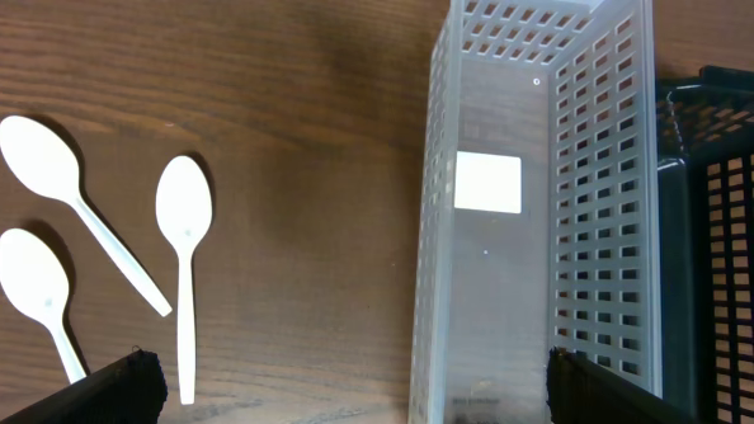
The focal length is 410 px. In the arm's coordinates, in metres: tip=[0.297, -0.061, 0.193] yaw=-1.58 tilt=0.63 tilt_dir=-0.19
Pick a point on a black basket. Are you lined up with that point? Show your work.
Black basket: pixel (705, 107)
Going straight down, the gripper lands at: (311, 319)
Offset right in the picture ~ 0.274 m
Offset up in the picture ~ 0.152 m
Picture right, in the arm's axes = (cos(yaw), sin(yaw)) = (cos(-1.58), sin(-1.58)) = (-0.009, -1.000)
Picture up, in the arm's axes = (-sin(yaw), cos(yaw)) = (1.000, -0.009)
Move = offset right * picture right + offset up * picture up = 0.274 * (-0.009, -1.000) + 0.152 * (1.000, -0.009) = (0.150, -0.275) m
New position = tip + move = (0.297, -0.061) + (0.150, -0.275) = (0.447, -0.336) m
Distance to move = sqrt(0.150**2 + (-0.275)**2) = 0.313 m
Lined up (within 0.02 m)? 0.313 >= 0.02, so no
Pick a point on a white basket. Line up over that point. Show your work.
White basket: pixel (538, 243)
Going straight down, the gripper lands at: (311, 319)
Offset right in the picture ~ 0.175 m
Offset up in the picture ~ 0.059 m
Picture right, in the arm's axes = (cos(yaw), sin(yaw)) = (cos(-1.58), sin(-1.58)) = (-0.009, -1.000)
Picture up, in the arm's axes = (-sin(yaw), cos(yaw)) = (1.000, -0.009)
Move = offset right * picture right + offset up * picture up = 0.175 * (-0.009, -1.000) + 0.059 * (1.000, -0.009) = (0.057, -0.176) m
New position = tip + move = (0.297, -0.061) + (0.057, -0.176) = (0.354, -0.237) m
Distance to move = sqrt(0.057**2 + (-0.176)**2) = 0.185 m
Lined up before moving (within 0.02 m)? 0.185 >= 0.02, so no
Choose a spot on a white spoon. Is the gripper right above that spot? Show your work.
White spoon: pixel (33, 278)
Going straight down, the gripper lands at: (311, 319)
Offset right in the picture ~ -0.187 m
Offset up in the picture ~ 0.026 m
Picture right, in the arm's axes = (cos(yaw), sin(yaw)) = (cos(-1.58), sin(-1.58)) = (-0.009, -1.000)
Picture up, in the arm's axes = (-sin(yaw), cos(yaw)) = (1.000, -0.009)
Move = offset right * picture right + offset up * picture up = -0.187 * (-0.009, -1.000) + 0.026 * (1.000, -0.009) = (0.028, 0.187) m
New position = tip + move = (0.297, -0.061) + (0.028, 0.187) = (0.325, 0.126) m
Distance to move = sqrt(0.028**2 + 0.187**2) = 0.189 m
Lined up (within 0.02 m)? 0.189 >= 0.02, so no
